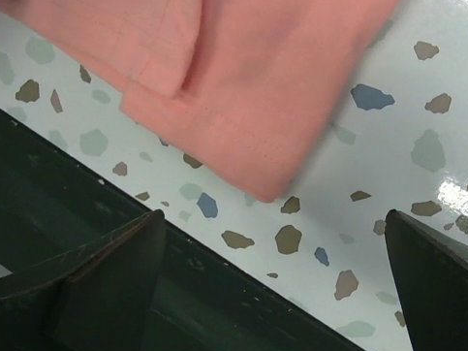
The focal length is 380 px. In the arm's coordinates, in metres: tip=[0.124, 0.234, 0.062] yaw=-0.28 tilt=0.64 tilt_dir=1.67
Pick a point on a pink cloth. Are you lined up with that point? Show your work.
Pink cloth: at (230, 40)
Where the gripper would land if lowered vertically: (302, 181)
Error right in the image ≈ -0.036 m
Error up in the image ≈ 0.070 m
Image right, in the arm's axes = (cos(yaw), sin(yaw)) = (cos(-0.28), sin(-0.28)) = (0.961, -0.276)
Image up, in the arm's axes = (-sin(yaw), cos(yaw)) = (0.276, 0.961)
Move = error right * image right + error up * image up = -0.036 * (0.961, -0.276) + 0.070 * (0.276, 0.961) = (-0.015, 0.077) m
New position = tip + move = (0.124, 0.234) + (-0.015, 0.077) = (0.109, 0.311) m
Distance to move = sqrt((-0.015)^2 + 0.077^2) = 0.078 m
Lined up (within 0.02 m)? 0.078 >= 0.02, so no
